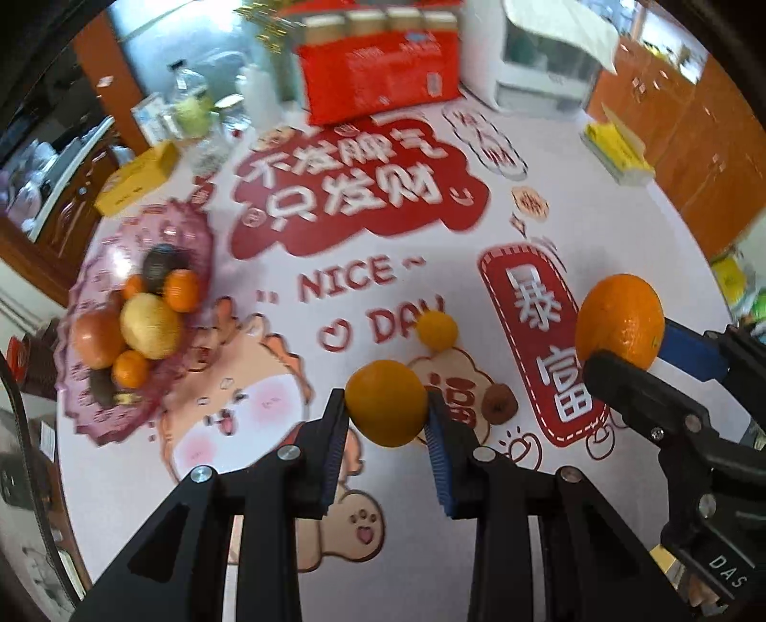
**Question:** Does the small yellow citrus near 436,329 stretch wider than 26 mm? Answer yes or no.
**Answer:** Yes

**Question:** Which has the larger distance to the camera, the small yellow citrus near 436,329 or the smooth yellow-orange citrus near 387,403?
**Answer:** The small yellow citrus

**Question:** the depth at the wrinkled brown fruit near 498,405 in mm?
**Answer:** Around 204 mm

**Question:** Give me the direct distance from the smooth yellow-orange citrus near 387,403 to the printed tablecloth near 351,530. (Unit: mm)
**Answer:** Around 163 mm

